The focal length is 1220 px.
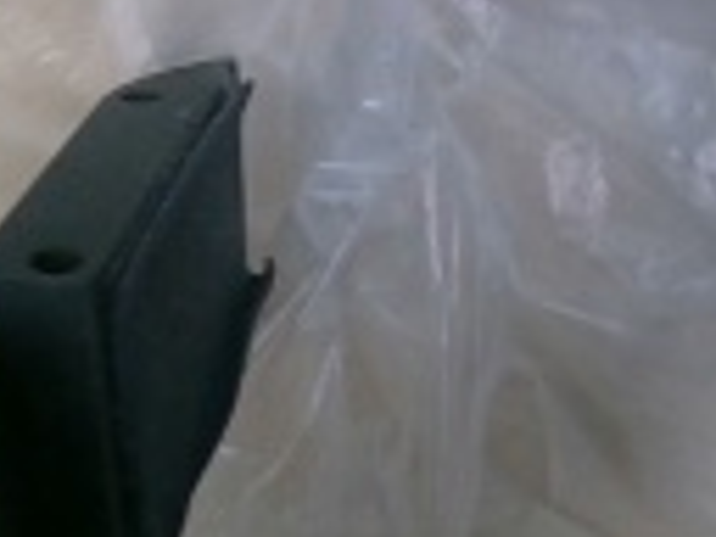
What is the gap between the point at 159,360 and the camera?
82 millimetres

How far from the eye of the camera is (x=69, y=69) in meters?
0.101

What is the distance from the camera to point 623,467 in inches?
4.30

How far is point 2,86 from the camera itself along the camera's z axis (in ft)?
0.328

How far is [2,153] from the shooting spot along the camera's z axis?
0.101 m

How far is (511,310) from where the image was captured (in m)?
0.104

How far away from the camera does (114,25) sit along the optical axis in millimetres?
101

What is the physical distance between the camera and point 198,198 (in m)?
0.088

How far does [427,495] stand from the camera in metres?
0.111
